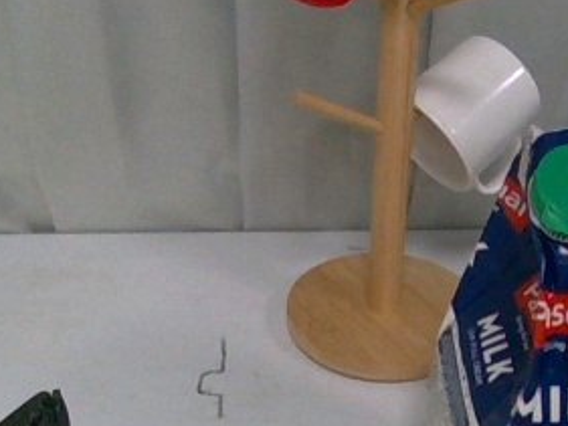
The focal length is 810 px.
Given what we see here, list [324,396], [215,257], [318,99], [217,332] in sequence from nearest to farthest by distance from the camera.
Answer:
[318,99] → [324,396] → [217,332] → [215,257]

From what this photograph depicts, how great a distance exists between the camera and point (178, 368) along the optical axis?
0.492 m

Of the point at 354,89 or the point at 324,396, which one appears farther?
the point at 354,89

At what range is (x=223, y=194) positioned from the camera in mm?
593

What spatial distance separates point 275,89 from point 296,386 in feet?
0.627

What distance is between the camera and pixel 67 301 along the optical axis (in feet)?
1.817

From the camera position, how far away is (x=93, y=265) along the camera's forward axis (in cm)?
59.3

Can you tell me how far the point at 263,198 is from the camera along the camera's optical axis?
594mm

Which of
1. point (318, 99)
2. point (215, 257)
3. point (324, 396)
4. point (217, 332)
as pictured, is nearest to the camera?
point (318, 99)

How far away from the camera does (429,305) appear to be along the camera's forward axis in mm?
514

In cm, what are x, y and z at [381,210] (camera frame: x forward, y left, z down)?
(47.1, -5.7, -0.1)

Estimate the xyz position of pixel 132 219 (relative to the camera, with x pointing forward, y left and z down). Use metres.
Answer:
(0.610, 0.113, 0.005)

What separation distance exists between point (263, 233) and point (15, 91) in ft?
0.675

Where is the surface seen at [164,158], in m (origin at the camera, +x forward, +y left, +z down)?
(0.572, 0.083, -0.038)

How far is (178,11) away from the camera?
1.661 feet

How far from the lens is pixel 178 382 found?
1.574 ft

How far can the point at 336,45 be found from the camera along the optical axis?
513 mm

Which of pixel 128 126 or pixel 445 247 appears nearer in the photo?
pixel 128 126

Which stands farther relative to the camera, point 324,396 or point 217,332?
point 217,332

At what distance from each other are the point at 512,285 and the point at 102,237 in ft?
1.325

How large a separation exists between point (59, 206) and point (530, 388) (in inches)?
16.60

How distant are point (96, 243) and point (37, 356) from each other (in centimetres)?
13.1

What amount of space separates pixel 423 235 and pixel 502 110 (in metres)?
0.186
